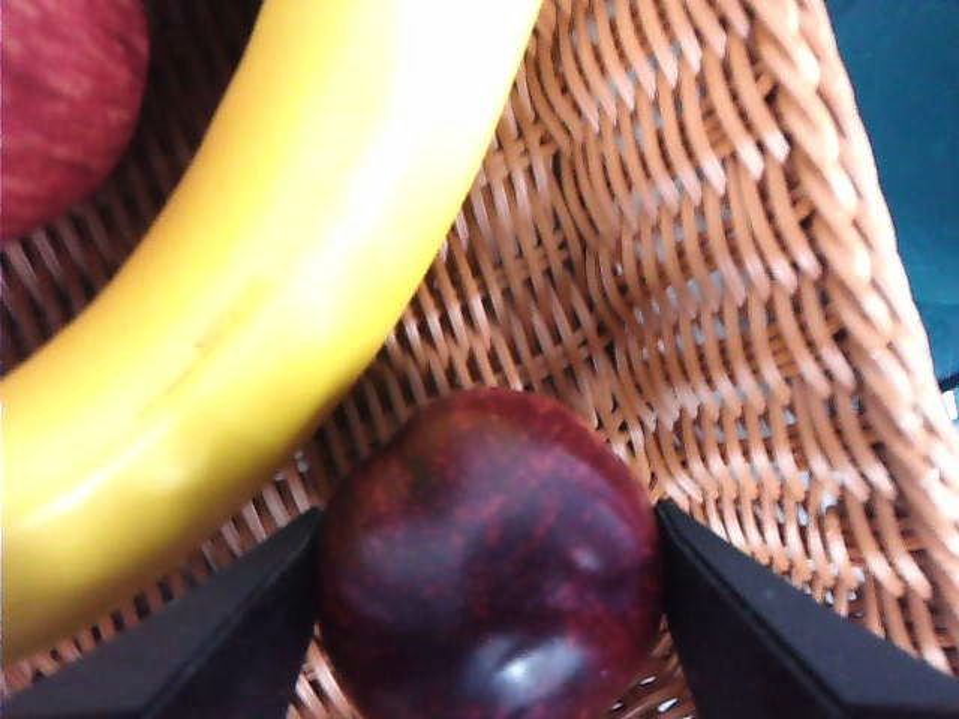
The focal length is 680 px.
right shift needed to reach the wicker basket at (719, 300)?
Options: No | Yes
Yes
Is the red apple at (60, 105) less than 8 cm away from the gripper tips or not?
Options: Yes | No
No
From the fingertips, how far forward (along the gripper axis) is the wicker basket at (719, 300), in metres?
0.020 m
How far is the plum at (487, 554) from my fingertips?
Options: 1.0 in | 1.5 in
1.0 in
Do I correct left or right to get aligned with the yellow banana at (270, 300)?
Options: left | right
left
